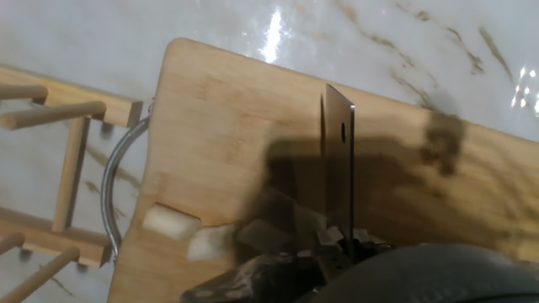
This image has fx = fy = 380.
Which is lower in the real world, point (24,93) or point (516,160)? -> point (516,160)
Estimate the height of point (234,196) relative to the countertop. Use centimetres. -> 1.7
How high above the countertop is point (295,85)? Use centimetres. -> 2.0
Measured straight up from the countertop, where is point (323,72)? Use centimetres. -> 0.0
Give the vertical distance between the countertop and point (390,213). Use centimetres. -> 1.9
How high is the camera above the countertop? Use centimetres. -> 29.3
